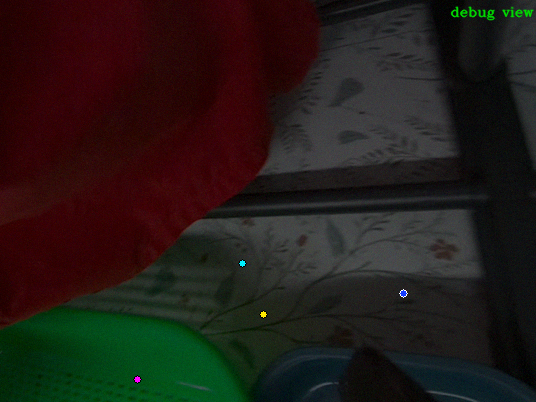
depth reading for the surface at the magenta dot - 38.5 cm
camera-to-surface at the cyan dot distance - 38.8 cm
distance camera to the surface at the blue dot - 35.5 cm
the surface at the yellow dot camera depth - 37.4 cm
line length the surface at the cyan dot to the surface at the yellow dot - 4.0 cm
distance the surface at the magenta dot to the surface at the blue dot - 21.9 cm
